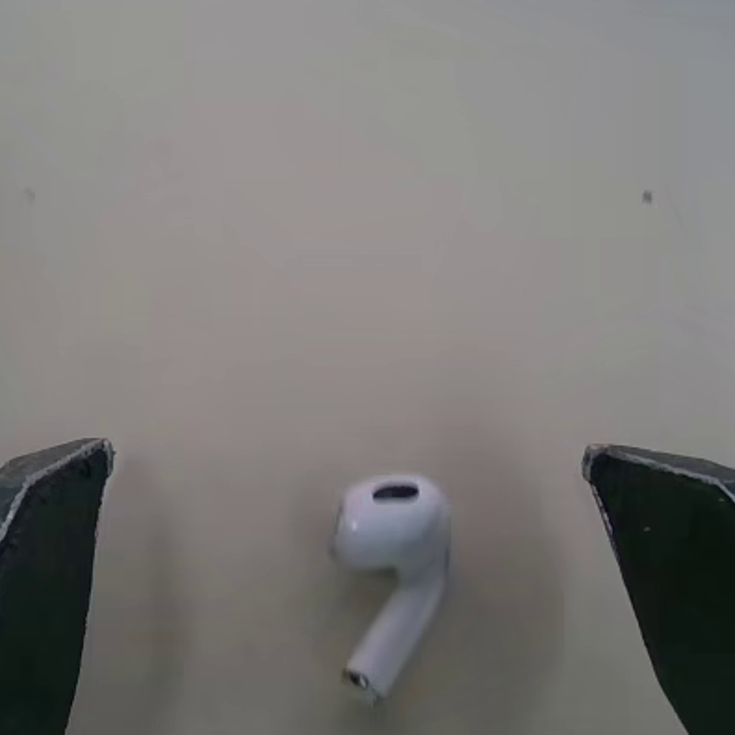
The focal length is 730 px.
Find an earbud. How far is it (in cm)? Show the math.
Location: (390, 526)
Edges: (389, 476), (389, 691)
Span in pixels = 691 - 476 = 215 px
True span ≈ 3.0 cm
Distance from the camera = focal length * true span / span in pixels = 730 * 3.0 / 215 = 10.2 cm
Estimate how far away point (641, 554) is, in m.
0.09
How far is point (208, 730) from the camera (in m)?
0.09
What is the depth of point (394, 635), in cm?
9.9
